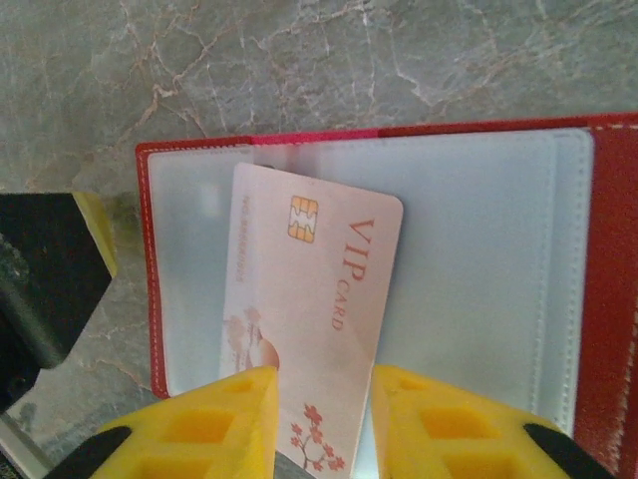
**Question:** Can you estimate how far the spot at 43,335 is from the worktop near 299,60? Reply in plain English.
**Answer:** distance from the worktop near 299,60 to the spot at 43,335 is roughly 117 millimeters

**Question:** Estimate how far from the lens the worktop near 299,60 is. Reply in plain English.
**Answer:** Relative to the camera, the worktop near 299,60 sits at a depth of 110 millimeters.

**Question:** quick q: the spot at 32,85 under 90 millimeters from the cam?
**Answer:** no

**Question:** i need the depth for the open red card holder near 478,249
Reply in plain English.
**Answer:** The open red card holder near 478,249 is at a depth of 89 millimeters.

